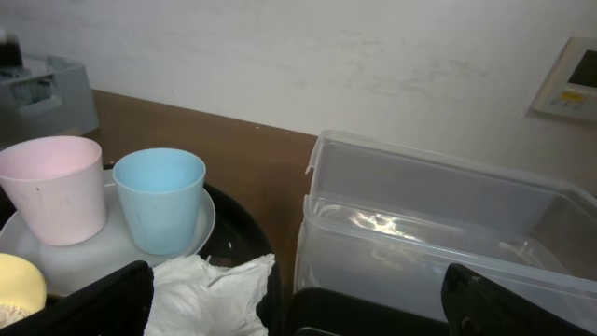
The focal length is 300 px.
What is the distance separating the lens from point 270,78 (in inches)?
23.11

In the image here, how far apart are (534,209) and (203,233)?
409 millimetres

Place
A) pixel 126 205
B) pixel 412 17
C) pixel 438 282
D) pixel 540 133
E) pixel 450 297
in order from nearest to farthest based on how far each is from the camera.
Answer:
pixel 450 297 < pixel 438 282 < pixel 126 205 < pixel 412 17 < pixel 540 133

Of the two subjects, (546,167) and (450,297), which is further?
(546,167)

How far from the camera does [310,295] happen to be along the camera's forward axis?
243mm

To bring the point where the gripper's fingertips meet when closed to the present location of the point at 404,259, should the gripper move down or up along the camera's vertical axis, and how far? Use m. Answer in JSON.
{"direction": "down", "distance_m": 0.035}

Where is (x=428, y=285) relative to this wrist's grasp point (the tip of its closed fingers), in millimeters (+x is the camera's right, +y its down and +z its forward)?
(104, 58, 141)

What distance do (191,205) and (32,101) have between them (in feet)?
1.02

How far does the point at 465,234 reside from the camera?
41.1 centimetres

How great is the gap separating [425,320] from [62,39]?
0.79 m

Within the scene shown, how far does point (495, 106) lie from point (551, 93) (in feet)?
0.28

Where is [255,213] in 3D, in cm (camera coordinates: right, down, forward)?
(-5.1, 5.8, 38.4)

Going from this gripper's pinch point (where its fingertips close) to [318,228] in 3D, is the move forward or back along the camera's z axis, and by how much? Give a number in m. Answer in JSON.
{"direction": "forward", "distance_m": 0.129}

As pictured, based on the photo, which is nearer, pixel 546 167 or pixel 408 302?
pixel 408 302

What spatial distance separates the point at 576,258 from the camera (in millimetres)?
343

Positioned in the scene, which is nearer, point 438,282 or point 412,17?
point 438,282

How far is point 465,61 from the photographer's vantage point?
1.699 feet

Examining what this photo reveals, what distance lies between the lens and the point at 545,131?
21.74 inches

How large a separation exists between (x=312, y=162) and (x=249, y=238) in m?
0.11

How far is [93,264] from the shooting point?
0.28 metres

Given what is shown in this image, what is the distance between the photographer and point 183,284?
0.22m

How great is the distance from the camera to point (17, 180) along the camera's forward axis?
0.23 metres

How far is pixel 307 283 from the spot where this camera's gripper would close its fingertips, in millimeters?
210

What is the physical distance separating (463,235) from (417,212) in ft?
0.22

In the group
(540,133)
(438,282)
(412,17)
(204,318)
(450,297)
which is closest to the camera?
(450,297)

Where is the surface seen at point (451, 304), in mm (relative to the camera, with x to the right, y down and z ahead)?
(46, 41, 90)

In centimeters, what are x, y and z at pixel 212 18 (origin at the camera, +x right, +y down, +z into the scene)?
(-15.3, -27.2, 55.0)
